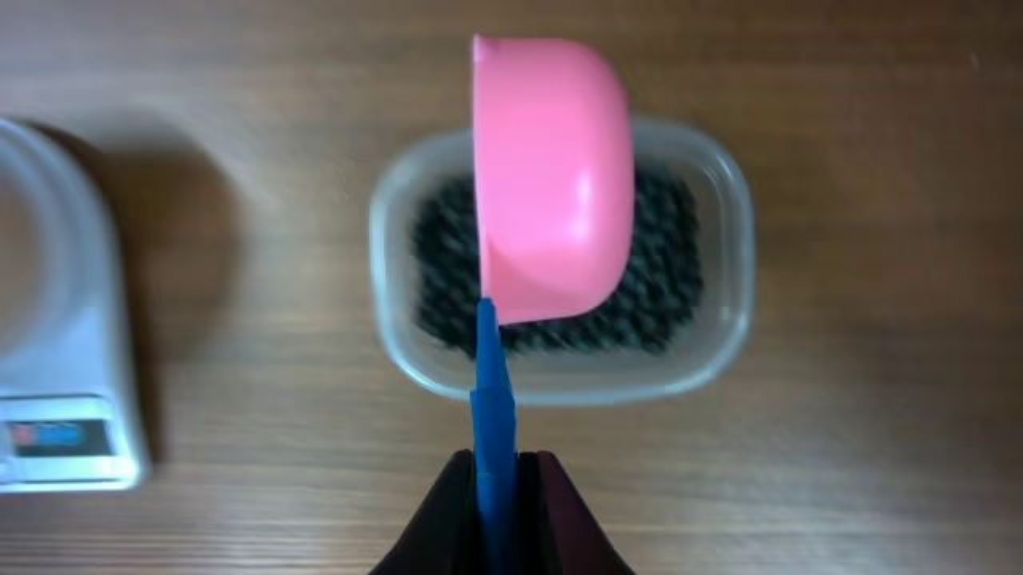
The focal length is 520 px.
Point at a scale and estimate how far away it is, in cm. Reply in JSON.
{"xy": [72, 438], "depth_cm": 29.7}
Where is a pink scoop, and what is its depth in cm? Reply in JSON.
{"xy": [552, 136], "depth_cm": 12.8}
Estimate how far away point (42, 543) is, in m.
0.328
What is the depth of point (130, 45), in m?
0.294
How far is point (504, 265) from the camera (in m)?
0.132
